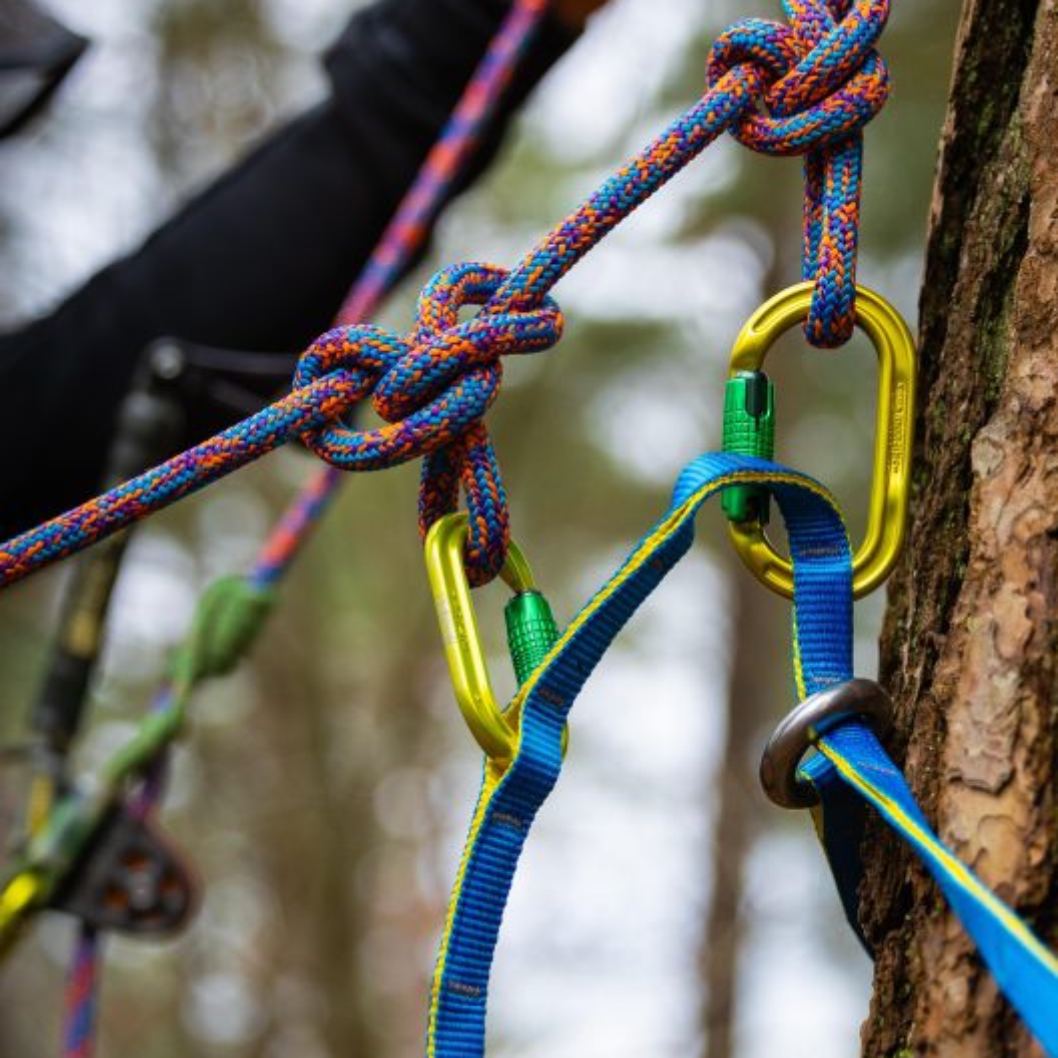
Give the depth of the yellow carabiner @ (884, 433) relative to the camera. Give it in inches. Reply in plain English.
I'd say 29.1 inches.
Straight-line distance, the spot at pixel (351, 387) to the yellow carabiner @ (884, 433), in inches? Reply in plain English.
About 8.0 inches.
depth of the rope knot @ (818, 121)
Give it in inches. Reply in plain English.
Looks like 30.6 inches.
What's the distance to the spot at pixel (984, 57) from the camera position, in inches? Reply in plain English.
Depth: 29.7 inches.
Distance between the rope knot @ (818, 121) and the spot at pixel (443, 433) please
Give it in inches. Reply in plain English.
I'd say 7.3 inches.
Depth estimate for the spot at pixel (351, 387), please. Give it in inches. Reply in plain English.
It's 30.6 inches away.
